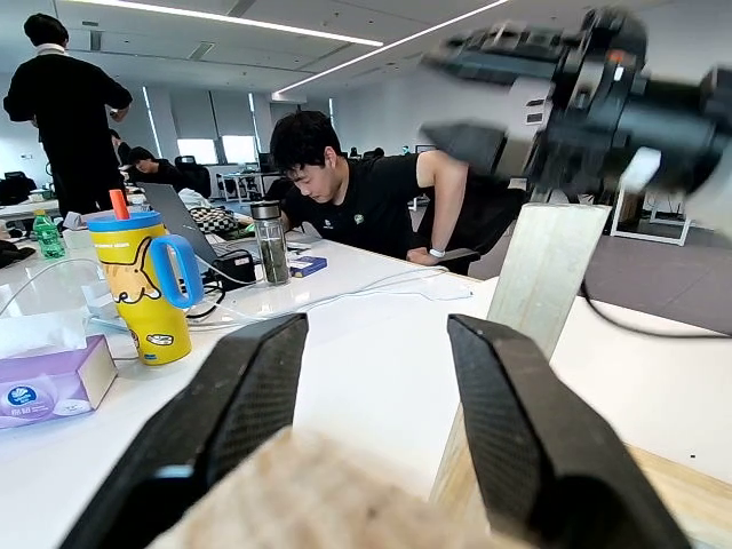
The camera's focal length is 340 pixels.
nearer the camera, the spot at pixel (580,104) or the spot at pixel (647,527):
spot at pixel (647,527)
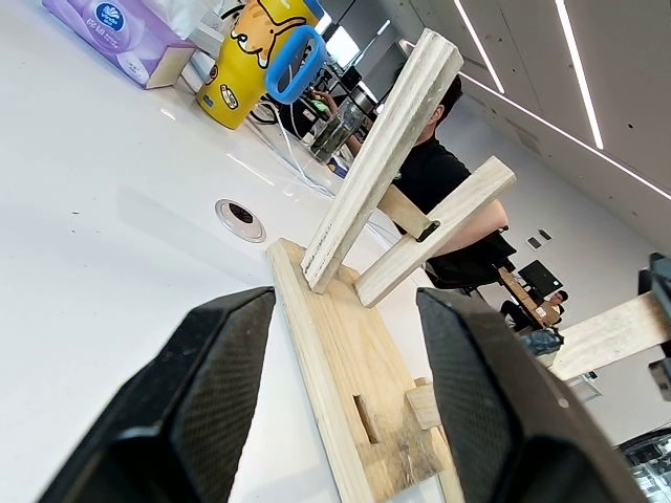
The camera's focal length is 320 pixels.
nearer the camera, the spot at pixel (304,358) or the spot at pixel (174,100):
spot at pixel (304,358)
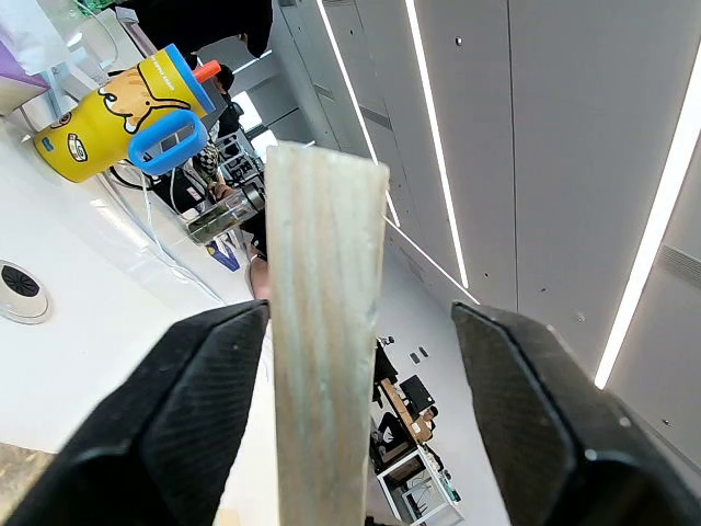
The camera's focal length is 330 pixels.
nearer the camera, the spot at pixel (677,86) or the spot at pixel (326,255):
spot at pixel (326,255)
